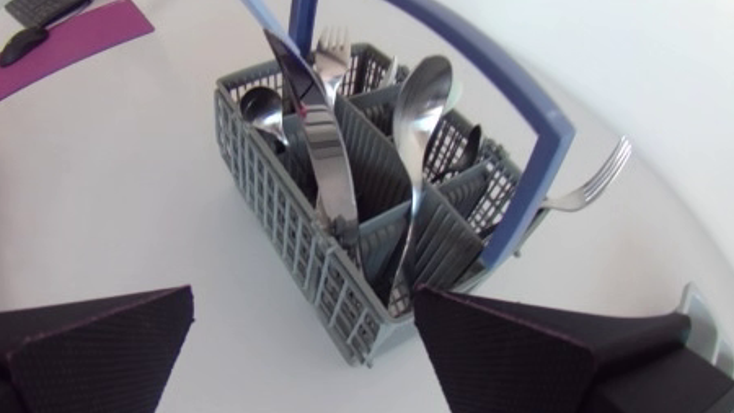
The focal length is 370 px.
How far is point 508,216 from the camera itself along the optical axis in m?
0.169

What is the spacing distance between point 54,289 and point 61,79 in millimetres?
380

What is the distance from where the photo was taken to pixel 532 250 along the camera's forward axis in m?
0.361

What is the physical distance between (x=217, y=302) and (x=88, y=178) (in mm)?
210

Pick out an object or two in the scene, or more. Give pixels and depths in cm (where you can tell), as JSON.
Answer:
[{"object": "basket", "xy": [289, 170]}, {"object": "fork", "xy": [588, 193], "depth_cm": 21.1}]

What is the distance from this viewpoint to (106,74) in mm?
423

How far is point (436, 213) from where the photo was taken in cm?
22.2

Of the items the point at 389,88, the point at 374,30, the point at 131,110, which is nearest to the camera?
the point at 389,88

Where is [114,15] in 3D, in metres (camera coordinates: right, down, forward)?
(-0.484, -0.386, 0.538)

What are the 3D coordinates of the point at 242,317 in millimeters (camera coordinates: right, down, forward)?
(-95, 87, 267)

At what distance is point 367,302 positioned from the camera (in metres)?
0.173

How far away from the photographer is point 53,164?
31.2cm

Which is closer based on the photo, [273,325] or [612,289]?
[273,325]

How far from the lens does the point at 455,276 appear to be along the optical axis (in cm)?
22.3

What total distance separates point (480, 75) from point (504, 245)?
460 mm

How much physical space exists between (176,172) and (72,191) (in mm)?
122

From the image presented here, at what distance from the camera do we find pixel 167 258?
28.2 cm

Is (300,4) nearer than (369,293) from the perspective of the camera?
No
